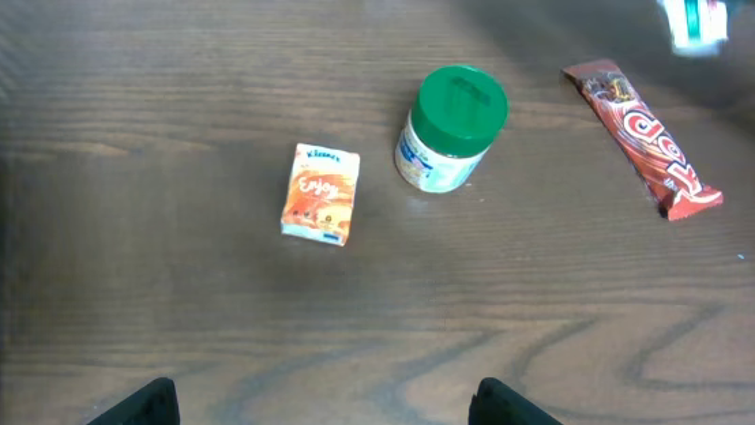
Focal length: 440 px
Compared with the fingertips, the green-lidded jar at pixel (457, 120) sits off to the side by 9.4 centimeters to the right.
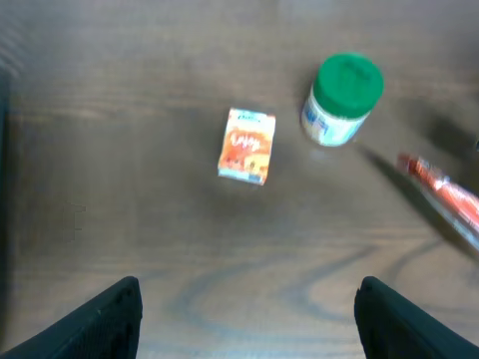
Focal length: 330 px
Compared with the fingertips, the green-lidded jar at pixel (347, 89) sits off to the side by 9.7 centimeters to the right.
